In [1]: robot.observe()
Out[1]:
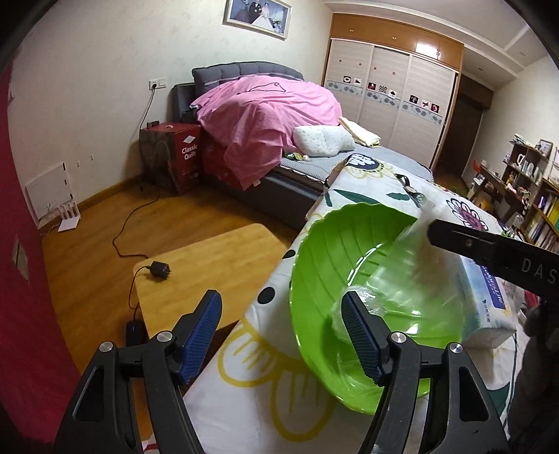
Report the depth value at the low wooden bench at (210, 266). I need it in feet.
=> 2.4
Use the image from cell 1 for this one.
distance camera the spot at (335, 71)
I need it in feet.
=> 10.2
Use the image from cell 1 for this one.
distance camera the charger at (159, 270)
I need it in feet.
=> 2.1
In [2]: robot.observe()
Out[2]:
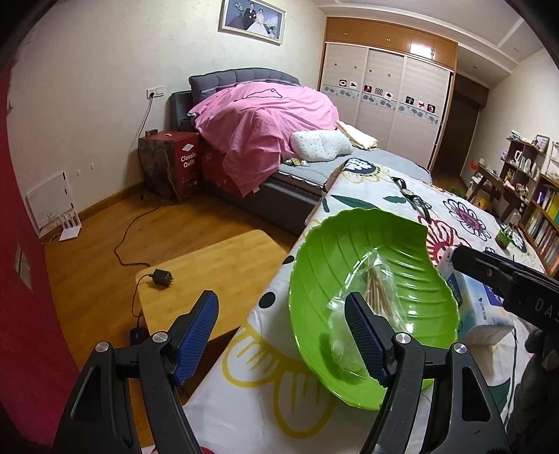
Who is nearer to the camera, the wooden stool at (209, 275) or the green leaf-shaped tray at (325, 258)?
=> green leaf-shaped tray
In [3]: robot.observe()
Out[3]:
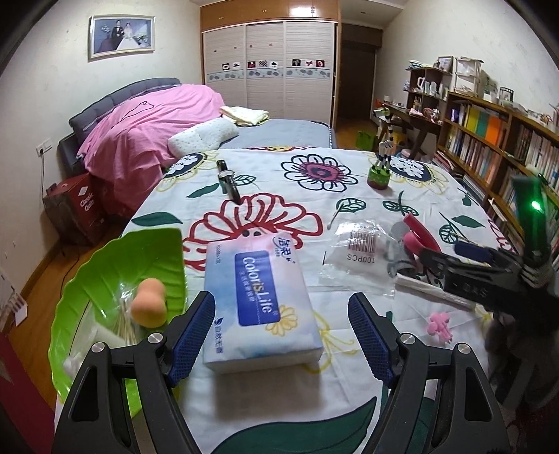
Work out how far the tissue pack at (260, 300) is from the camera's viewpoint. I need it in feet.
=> 0.5
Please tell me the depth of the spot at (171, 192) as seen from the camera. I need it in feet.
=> 1.3
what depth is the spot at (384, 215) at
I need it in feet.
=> 1.1
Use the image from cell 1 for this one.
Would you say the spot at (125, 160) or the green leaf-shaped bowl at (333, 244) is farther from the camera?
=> spot at (125, 160)
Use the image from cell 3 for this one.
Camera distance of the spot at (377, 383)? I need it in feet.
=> 0.5
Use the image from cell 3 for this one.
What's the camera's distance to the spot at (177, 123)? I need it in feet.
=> 4.5
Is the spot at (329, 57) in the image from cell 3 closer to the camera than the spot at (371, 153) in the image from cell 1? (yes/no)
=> No.
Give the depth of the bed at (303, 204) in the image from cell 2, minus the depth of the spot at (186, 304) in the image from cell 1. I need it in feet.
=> 2.2
